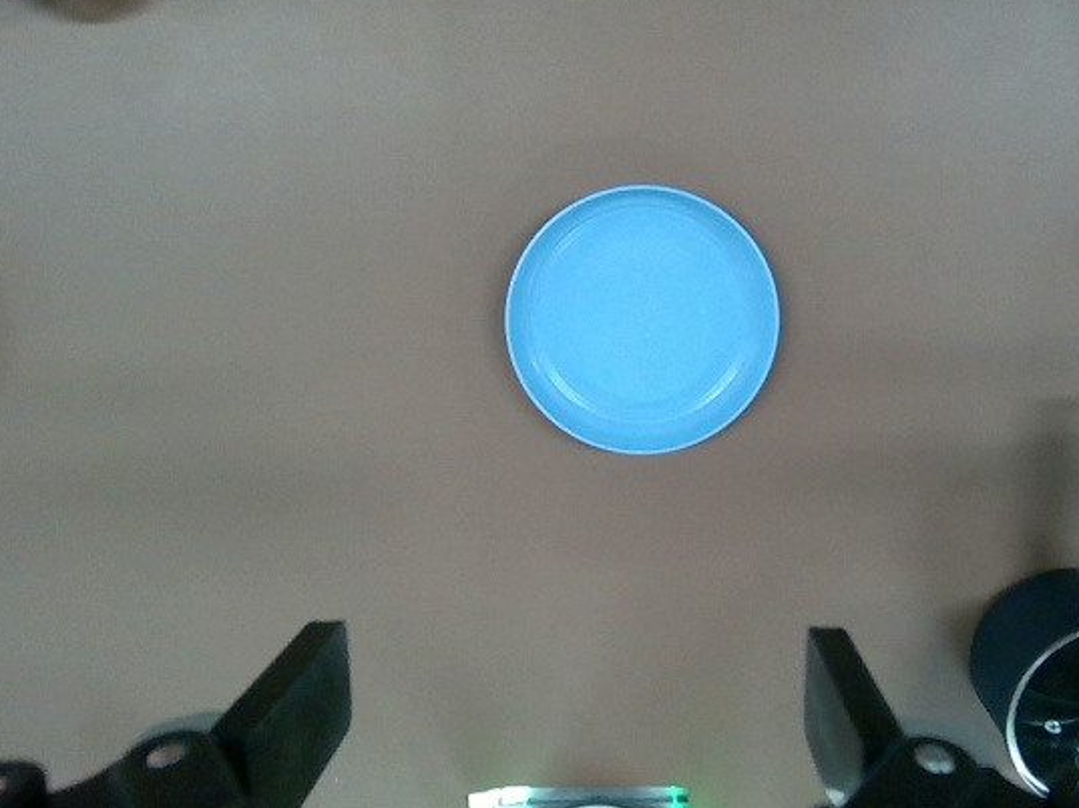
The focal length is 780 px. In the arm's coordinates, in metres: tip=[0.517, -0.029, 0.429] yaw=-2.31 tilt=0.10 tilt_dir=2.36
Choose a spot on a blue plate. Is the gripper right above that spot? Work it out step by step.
Blue plate: pixel (643, 320)
Going straight down, the gripper lands at: (618, 319)
Error right in the image ~ 0.020 m
Error up in the image ~ -0.001 m
Image right, in the arm's axes = (cos(yaw), sin(yaw)) = (cos(-2.31), sin(-2.31)) = (-0.674, -0.739)
Image up, in the arm's axes = (-sin(yaw), cos(yaw)) = (0.739, -0.674)
Move = error right * image right + error up * image up = 0.020 * (-0.674, -0.739) + (-0.001) * (0.739, -0.674) = (-0.014, -0.014) m
Goal = tip + move = (0.517, -0.029) + (-0.014, -0.014) = (0.503, -0.043) m
Distance to move = sqrt((-0.014)**2 + (-0.014)**2) = 0.01980 m
Lined up (within 0.02 m)? 0.01980 < 0.02, so yes
